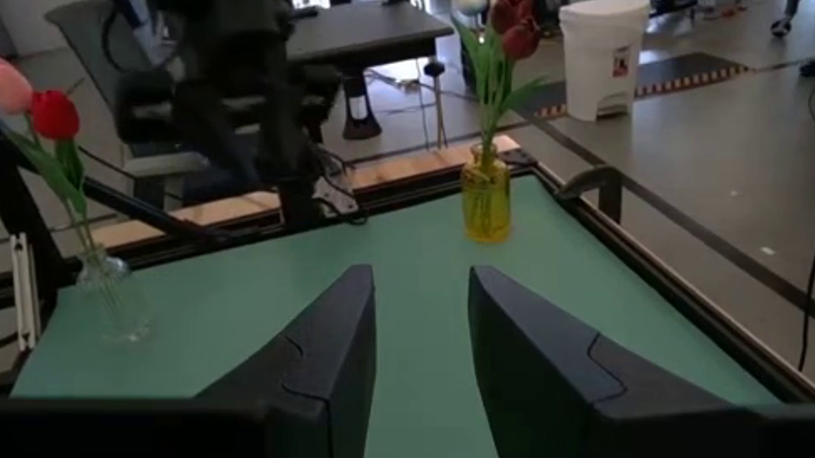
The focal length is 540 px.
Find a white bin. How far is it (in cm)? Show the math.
Location: (607, 49)
Opposite edges: (566, 61), (640, 54)
Span in pixels = √((640 - 566)² + (61 - 54)²) = 74 px
Actual span ≈ 38.1 cm
Depth = focal length · actual span / span in pixels = 540 · 38.1 / 74 = 278.0 cm
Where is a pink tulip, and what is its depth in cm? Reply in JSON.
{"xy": [5, 86], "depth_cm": 48.1}
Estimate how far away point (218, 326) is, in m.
0.654
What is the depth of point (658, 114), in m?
3.010
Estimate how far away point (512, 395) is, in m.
0.079
